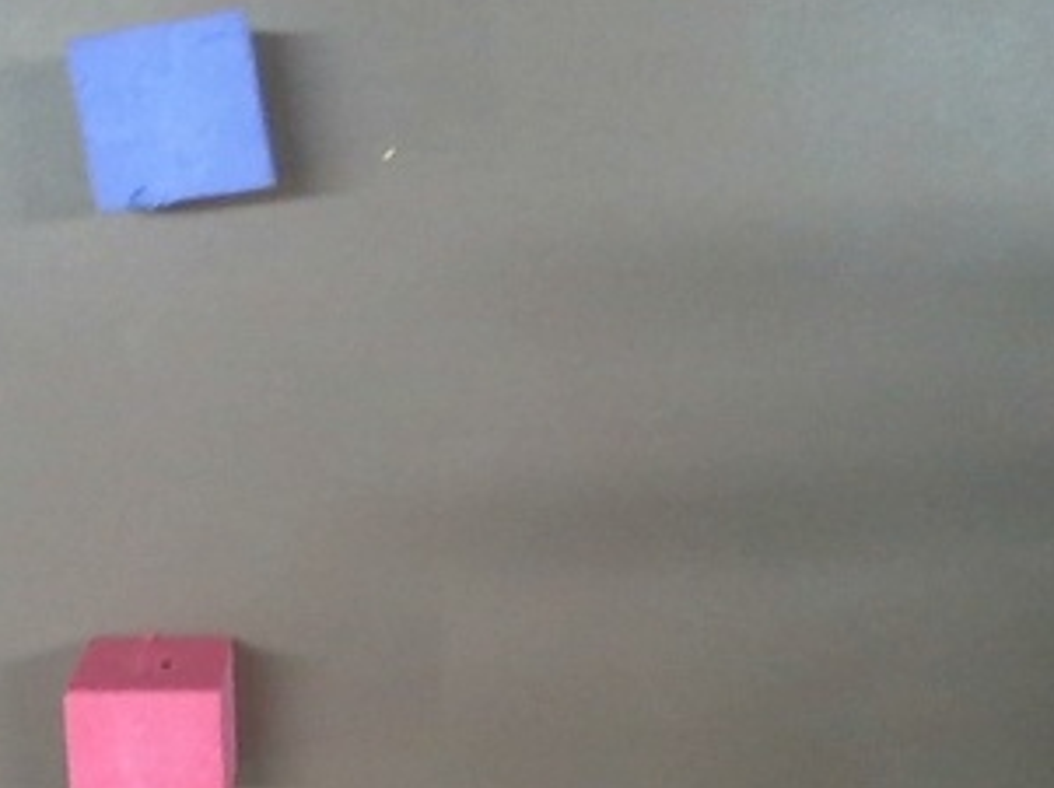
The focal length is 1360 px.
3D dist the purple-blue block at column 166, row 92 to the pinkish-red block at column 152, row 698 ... 222 millimeters
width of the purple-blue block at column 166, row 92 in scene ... 62 millimeters
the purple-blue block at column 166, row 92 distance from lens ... 462 millimeters
